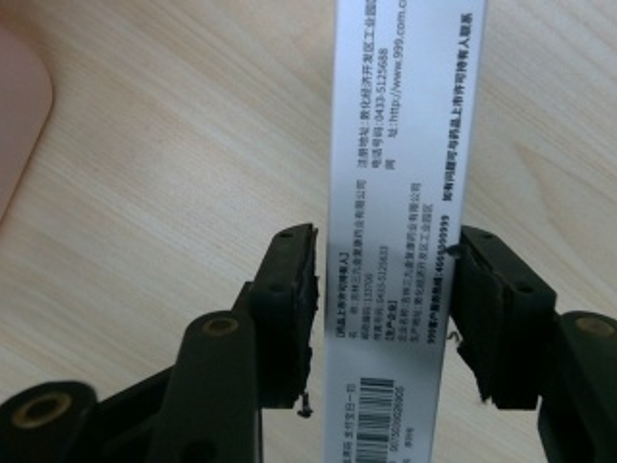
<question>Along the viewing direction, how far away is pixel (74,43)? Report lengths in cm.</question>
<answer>around 17.6 cm</answer>
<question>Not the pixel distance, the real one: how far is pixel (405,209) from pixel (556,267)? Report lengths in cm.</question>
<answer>around 14.3 cm</answer>
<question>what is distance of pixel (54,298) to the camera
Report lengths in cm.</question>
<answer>around 21.0 cm</answer>
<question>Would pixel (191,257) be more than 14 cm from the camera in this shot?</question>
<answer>yes</answer>
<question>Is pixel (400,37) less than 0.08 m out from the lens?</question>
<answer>yes</answer>
